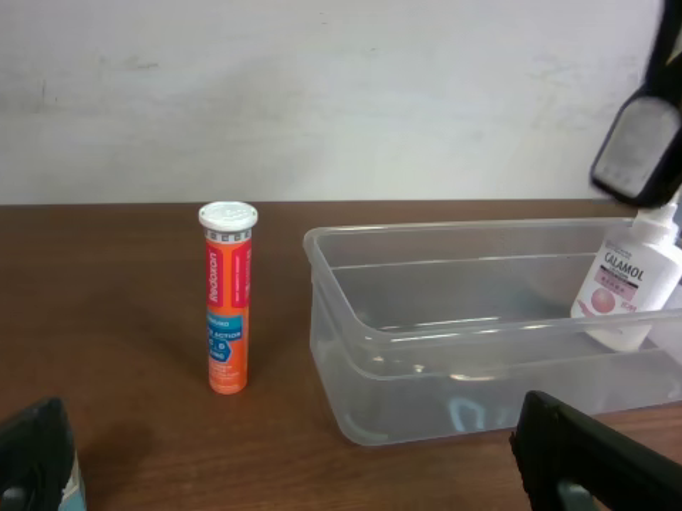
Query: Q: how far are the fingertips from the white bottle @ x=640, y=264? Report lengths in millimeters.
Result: 387 millimeters
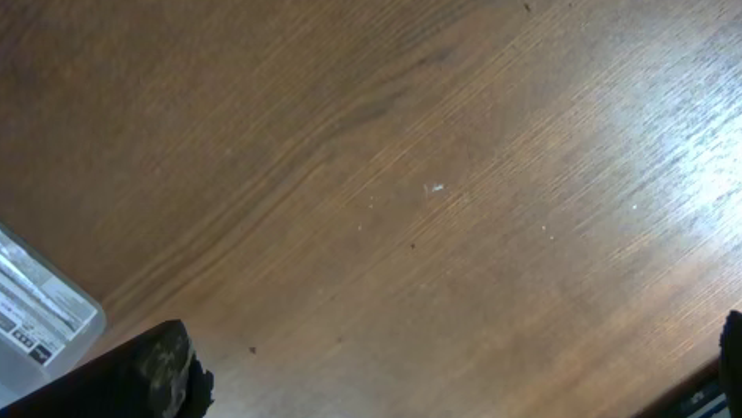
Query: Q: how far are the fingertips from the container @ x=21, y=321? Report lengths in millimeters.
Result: 299 millimeters
